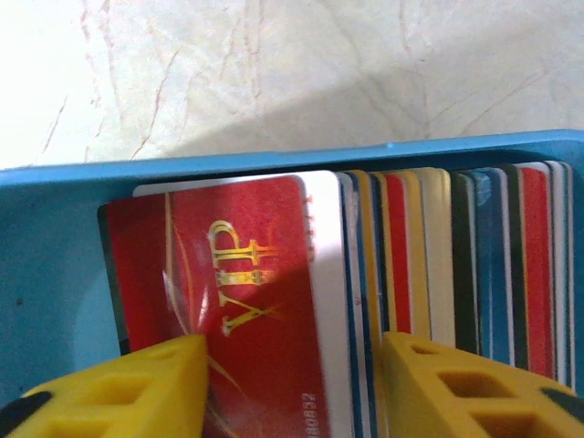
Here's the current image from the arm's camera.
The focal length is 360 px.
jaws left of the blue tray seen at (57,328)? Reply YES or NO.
NO.
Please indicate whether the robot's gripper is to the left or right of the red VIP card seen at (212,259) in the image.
right
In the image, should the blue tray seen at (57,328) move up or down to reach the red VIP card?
up
